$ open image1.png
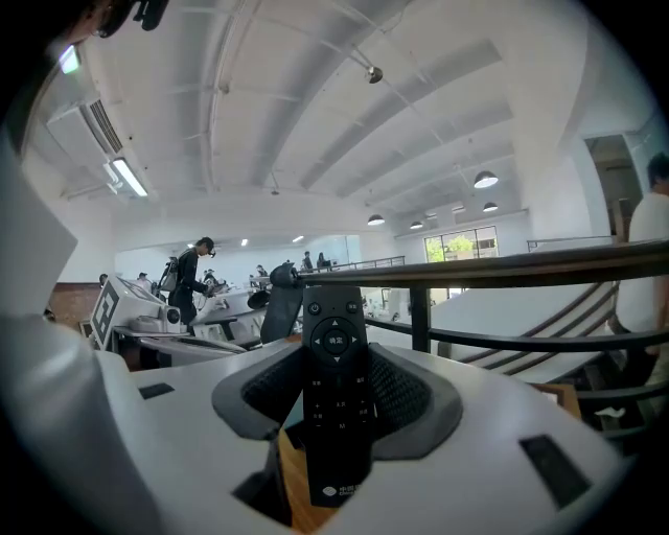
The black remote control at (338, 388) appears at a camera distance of 0.09 metres.
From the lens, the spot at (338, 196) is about 4.94 metres away.
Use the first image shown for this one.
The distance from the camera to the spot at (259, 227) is 3.88 metres.
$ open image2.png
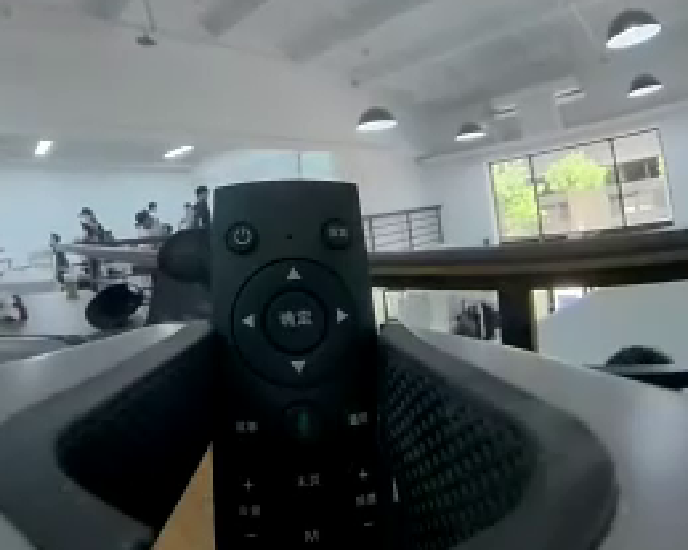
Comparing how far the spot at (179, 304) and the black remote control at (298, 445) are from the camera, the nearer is the black remote control at (298, 445).
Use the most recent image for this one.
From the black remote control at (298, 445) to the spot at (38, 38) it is 4.73 metres.
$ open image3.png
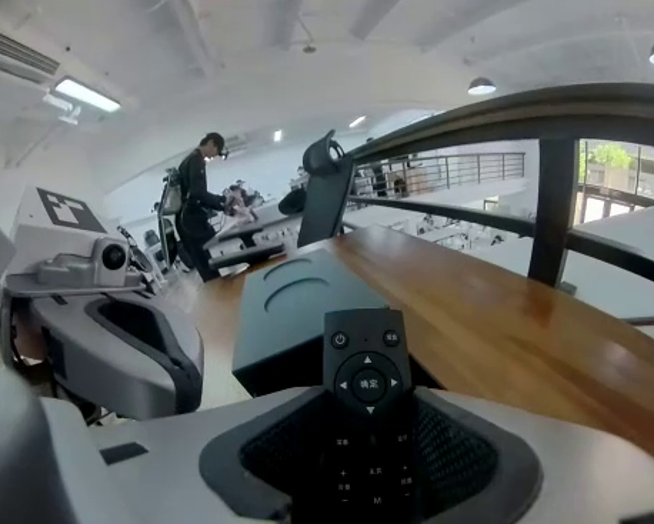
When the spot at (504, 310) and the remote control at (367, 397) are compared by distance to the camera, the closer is the remote control at (367, 397).
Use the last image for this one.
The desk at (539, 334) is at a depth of 0.15 metres.
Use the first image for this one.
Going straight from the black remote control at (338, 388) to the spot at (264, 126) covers 3.49 metres.
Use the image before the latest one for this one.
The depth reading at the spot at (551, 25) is 4.39 metres.
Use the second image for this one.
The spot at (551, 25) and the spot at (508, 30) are 0.66 metres apart.
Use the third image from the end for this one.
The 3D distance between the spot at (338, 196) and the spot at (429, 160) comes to 2.90 metres.
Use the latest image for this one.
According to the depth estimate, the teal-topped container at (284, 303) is 0.24 metres from the camera.
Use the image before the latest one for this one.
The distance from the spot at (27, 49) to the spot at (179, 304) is 3.78 metres.
